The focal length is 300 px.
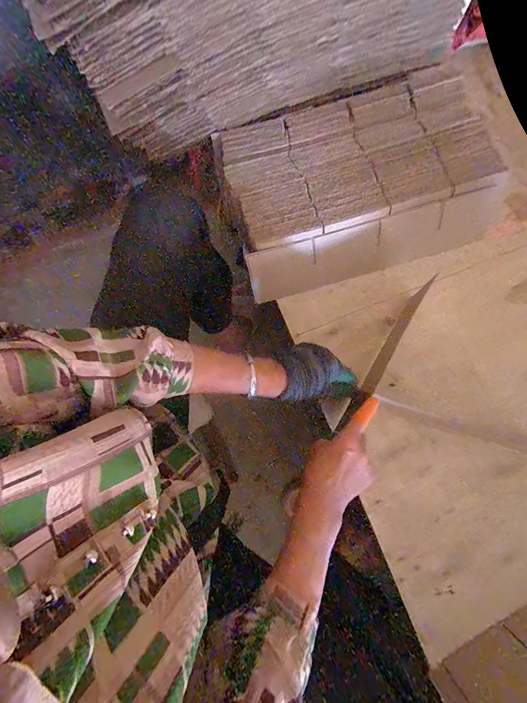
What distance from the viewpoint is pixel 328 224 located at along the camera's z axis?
0.518 m

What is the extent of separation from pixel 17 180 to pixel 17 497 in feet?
1.667

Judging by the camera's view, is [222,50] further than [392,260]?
No

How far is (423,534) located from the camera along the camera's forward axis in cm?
50.1

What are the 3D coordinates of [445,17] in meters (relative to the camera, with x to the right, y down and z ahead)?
(0.293, -0.535, 0.477)

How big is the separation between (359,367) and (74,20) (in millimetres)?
601

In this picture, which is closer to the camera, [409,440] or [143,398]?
[143,398]

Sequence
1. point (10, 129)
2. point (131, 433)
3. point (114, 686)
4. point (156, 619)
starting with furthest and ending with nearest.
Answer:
1. point (10, 129)
2. point (131, 433)
3. point (156, 619)
4. point (114, 686)

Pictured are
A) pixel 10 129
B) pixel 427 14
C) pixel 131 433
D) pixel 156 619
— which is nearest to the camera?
pixel 156 619

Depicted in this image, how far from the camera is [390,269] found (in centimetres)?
58.7

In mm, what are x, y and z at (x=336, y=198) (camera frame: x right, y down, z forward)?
(128, -267, 518)

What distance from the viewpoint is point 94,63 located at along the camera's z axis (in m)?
0.372

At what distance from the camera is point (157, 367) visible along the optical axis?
34.3 cm

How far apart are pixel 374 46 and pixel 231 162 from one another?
296 mm

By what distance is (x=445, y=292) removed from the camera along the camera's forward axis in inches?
23.04

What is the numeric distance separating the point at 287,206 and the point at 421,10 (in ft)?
1.130

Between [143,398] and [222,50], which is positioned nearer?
[143,398]

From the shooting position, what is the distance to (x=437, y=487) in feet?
1.689

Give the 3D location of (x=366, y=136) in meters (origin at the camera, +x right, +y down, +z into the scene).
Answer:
(0.185, -0.387, 0.534)

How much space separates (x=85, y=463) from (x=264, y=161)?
54.0 cm

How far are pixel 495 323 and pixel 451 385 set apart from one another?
155 millimetres

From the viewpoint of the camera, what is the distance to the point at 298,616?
0.304m

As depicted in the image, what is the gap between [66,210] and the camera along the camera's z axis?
0.535 meters
